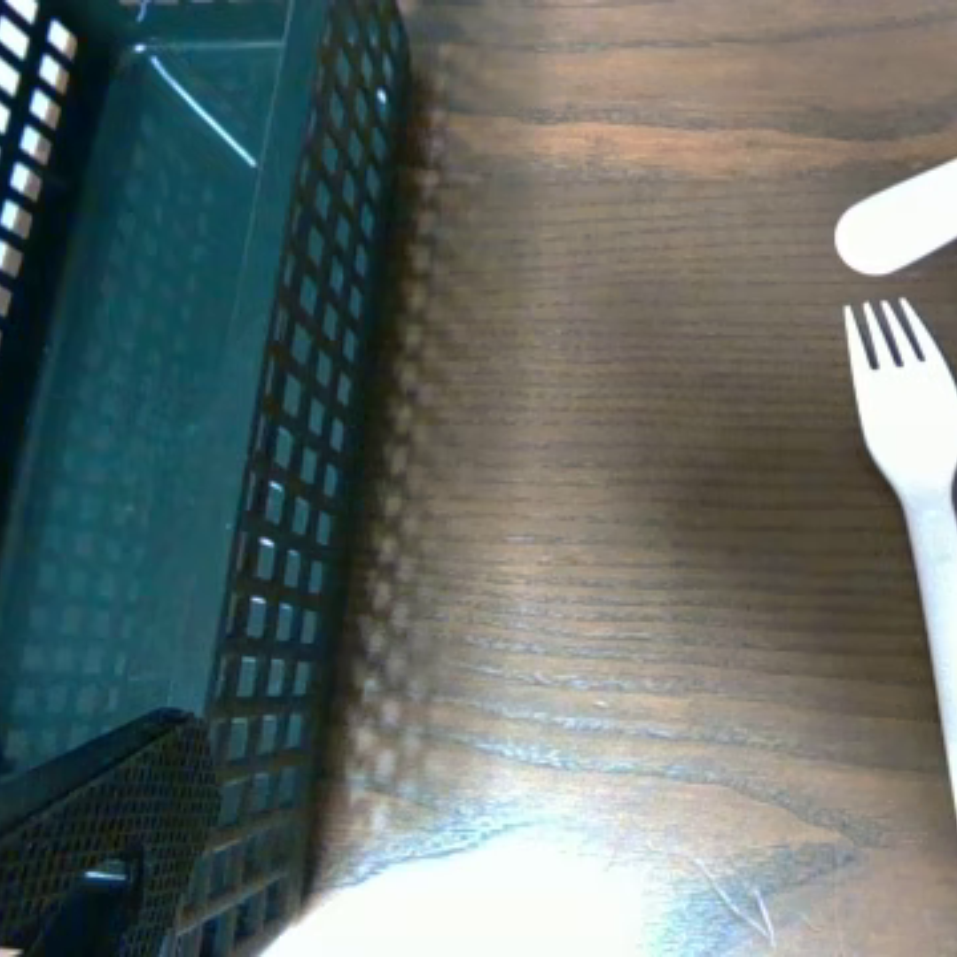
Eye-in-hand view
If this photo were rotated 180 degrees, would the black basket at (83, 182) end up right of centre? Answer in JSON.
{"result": "yes"}

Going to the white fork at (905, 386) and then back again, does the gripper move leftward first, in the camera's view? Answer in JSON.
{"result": "no"}

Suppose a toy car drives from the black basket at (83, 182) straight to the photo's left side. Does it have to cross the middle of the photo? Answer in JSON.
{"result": "no"}

